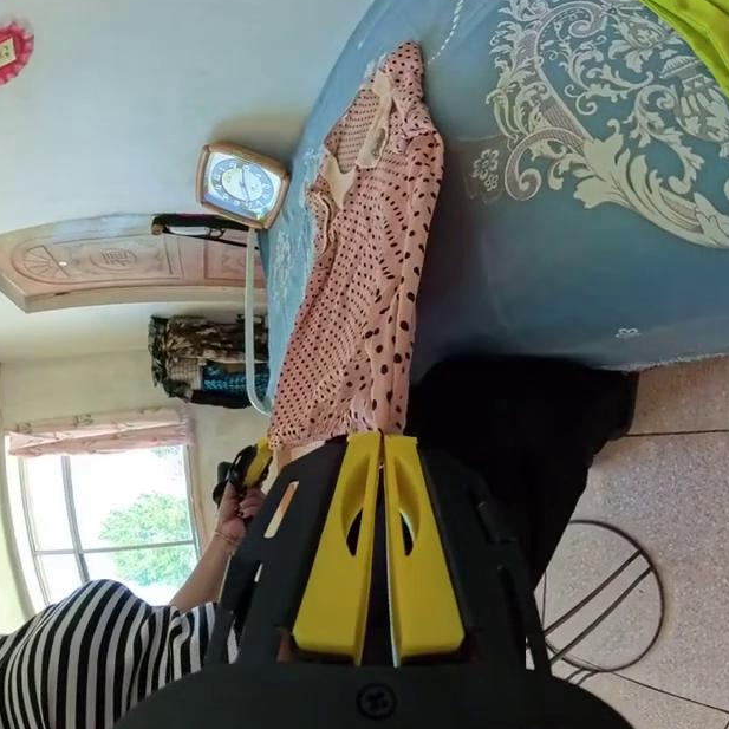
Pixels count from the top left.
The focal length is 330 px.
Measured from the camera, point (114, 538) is 9 ft away.
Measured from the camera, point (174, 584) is 9 ft away.
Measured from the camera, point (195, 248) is 6 ft away.
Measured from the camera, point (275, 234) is 5 ft away.
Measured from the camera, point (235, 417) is 11 ft away.
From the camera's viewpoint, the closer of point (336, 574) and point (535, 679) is point (535, 679).
